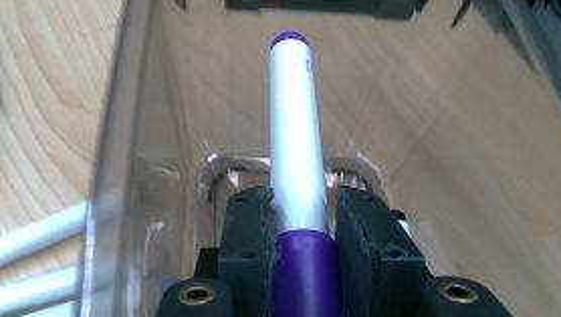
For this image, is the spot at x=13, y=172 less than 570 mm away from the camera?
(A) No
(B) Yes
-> B
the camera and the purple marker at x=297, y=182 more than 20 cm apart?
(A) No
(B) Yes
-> A
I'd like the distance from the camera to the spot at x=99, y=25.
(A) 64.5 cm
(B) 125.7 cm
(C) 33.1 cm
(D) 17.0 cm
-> C
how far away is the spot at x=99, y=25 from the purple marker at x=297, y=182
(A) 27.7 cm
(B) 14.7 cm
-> A
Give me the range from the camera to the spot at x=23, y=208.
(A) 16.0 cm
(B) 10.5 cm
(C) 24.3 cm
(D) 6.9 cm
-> C
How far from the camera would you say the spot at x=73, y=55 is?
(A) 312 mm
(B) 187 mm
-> A
